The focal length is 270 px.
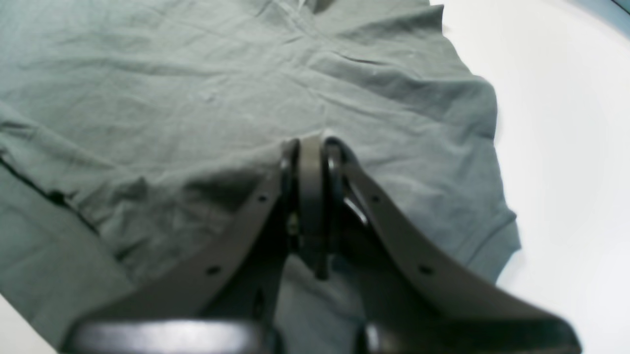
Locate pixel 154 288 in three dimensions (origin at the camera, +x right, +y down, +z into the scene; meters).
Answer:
(-0.032, 0.022, 0.053)

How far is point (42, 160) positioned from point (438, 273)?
26.0cm

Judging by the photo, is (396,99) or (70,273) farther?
(396,99)

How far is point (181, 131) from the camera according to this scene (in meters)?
0.211

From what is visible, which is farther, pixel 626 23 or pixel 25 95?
pixel 626 23

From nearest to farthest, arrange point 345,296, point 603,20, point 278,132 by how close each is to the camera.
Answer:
point 345,296 → point 278,132 → point 603,20

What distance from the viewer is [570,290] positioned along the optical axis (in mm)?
176

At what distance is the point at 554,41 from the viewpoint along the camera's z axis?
0.290m

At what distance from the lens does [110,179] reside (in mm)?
183

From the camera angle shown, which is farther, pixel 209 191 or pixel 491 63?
pixel 491 63

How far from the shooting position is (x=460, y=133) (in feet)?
0.731

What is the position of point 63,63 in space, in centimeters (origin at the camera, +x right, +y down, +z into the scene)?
(-21.9, -9.9, 23.1)

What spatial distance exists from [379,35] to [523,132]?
0.161 metres

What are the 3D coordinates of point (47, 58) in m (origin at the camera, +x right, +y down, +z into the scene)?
(-0.235, -0.104, 0.232)

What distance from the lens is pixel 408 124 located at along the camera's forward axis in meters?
0.225

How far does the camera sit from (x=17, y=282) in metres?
0.155

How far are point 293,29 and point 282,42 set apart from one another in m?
0.022

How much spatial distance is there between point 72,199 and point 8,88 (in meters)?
0.132

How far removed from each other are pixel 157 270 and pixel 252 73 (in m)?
0.174

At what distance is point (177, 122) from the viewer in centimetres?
21.4

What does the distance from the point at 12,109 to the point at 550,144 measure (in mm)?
438

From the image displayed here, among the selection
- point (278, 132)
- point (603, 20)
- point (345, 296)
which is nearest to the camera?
point (345, 296)

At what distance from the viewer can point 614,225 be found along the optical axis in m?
0.198
